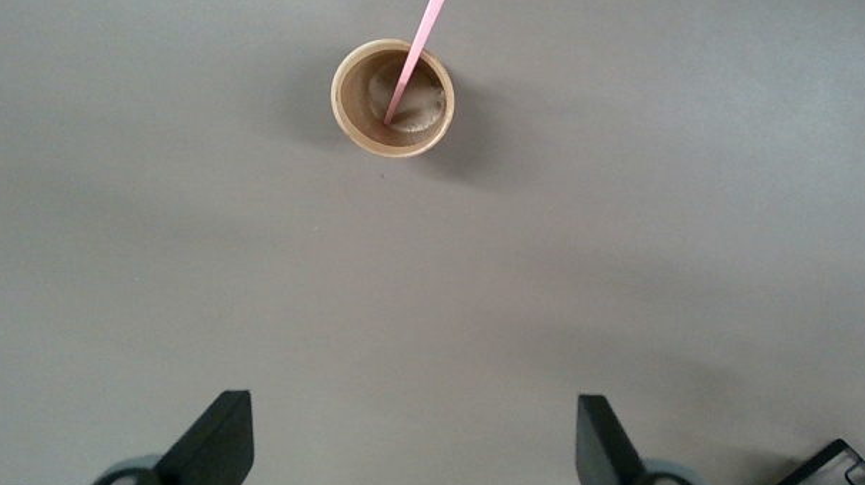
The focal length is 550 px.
Would the gripper still be short of the wooden cup seen at (391, 99) after advancing 60 centimetres in the direction it points?
Answer:
No.
To aim at the wooden cup seen at (391, 99), where should the TCP go, across and up or down? Roughly is fine. Don't use digits.
Answer:
Left by four centimetres and up by eleven centimetres.
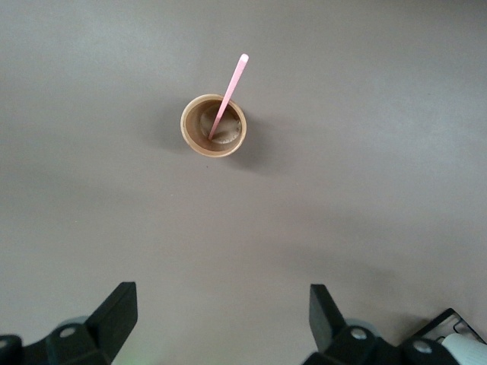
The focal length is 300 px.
Would the gripper still be short of the chopstick seen at (229, 93) after advancing 40 centimetres in the direction it points?
Answer:
No.
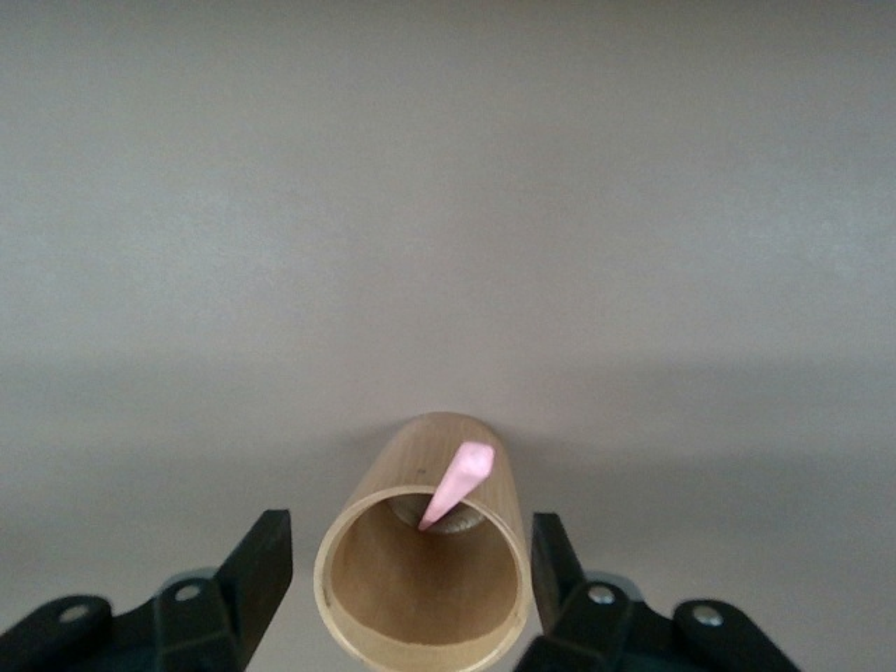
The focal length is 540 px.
Would the gripper still be short of the wooden cup seen at (426, 573) after advancing 5 centimetres in the direction it points?
Answer:
Yes.
